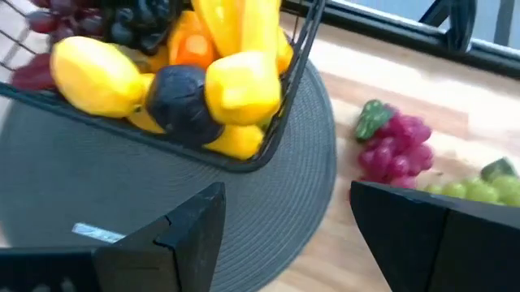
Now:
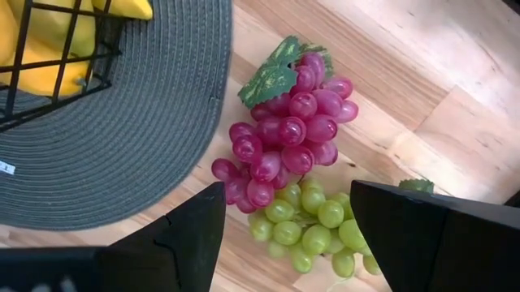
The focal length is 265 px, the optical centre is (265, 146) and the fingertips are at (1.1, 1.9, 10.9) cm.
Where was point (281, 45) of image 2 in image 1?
[367, 105]
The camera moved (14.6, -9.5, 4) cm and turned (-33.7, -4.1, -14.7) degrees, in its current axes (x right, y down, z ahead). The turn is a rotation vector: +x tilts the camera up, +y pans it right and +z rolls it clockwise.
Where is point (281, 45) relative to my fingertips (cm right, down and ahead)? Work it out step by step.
Same point in image 1: (367, 105)
Lens distortion: small
Without the rotation = (367, 105) rotated by (33.7, 4.1, 14.7) degrees = (458, -54)
Shift in x = 458 - 281 = 177 px
Pixels from centre = 458 - 265 = 193 px
Depth = (focal length · move right - pixels from centre · move ahead) / shift = (265 · 14.6 - 193 · 4) / 177 = (3869 - 772) / 177 = 3097 / 177 = 17.5 cm
Right of the camera = (x - centre x) · depth / focal length = (281 - 265) · 17.5 / 265 = 1.1 cm
Down from the camera = (y - centre y) · depth / focal length = (45 - 146) · 17.5 / 265 = -6.7 cm
From the fingertips = (right, down, depth) - fingertips = (1.1, -6.7, 17.5) - (1.1, 1.9, 10.9) = (0.0, -8.6, 6.6) cm
Between the fingers? no
